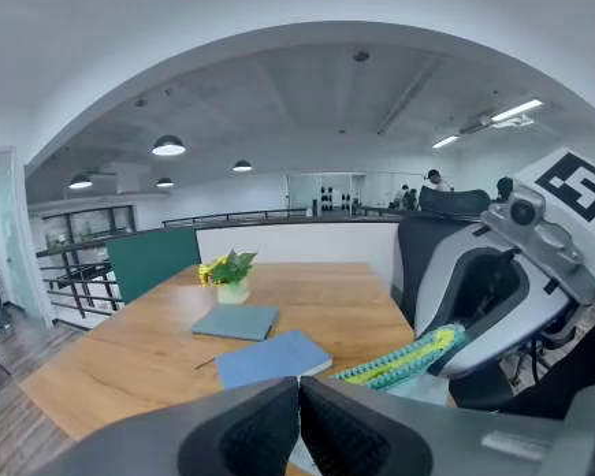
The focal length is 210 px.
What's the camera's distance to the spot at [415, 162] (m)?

5.319 m

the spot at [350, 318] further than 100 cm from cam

no

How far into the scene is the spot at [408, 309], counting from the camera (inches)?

34.0 in

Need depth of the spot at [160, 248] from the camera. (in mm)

1101 mm

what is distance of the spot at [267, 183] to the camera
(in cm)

568.9 cm

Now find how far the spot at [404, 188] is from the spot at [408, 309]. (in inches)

216.7 in

